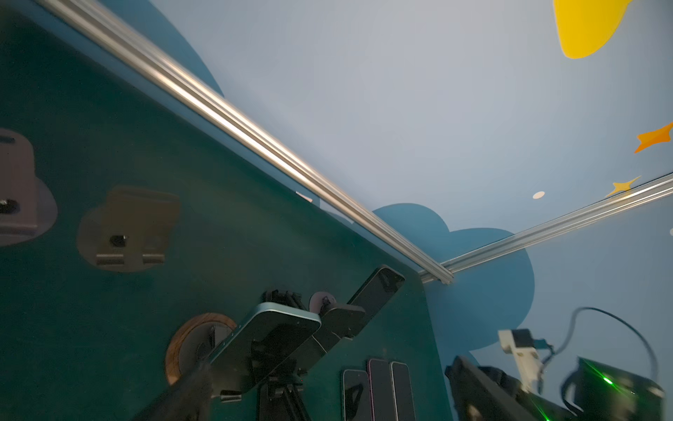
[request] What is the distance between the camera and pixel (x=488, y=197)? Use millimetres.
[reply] Estimated at 580 millimetres.
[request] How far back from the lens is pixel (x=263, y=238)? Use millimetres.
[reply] It's about 427 millimetres away.
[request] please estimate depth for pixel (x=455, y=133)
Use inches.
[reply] 17.4 inches from the camera.
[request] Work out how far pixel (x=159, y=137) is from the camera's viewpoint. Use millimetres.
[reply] 362 millimetres, roughly.
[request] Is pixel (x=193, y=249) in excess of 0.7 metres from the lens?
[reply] no
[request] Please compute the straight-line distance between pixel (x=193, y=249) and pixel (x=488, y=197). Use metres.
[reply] Just about 0.641 metres.
